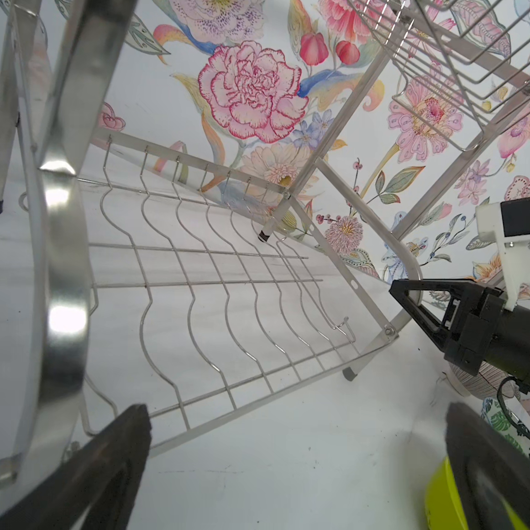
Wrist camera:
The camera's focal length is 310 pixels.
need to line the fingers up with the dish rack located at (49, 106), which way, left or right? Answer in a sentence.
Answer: To reach the dish rack located at (49, 106), the hand has to go left.
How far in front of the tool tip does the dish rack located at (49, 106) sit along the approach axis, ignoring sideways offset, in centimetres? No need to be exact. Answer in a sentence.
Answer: Along the gripper's pointing direction, the dish rack located at (49, 106) lies ahead of the fingertips by 5cm.
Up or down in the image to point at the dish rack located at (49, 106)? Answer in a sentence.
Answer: For the fingers to point right at the dish rack located at (49, 106), the wrist-cam view says move up.
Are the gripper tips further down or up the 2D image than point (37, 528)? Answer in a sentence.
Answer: The gripper tips are further up in the 2D image.
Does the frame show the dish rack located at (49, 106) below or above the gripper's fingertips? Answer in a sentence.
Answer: The dish rack located at (49, 106) appears above the gripper's fingertips in the frame.
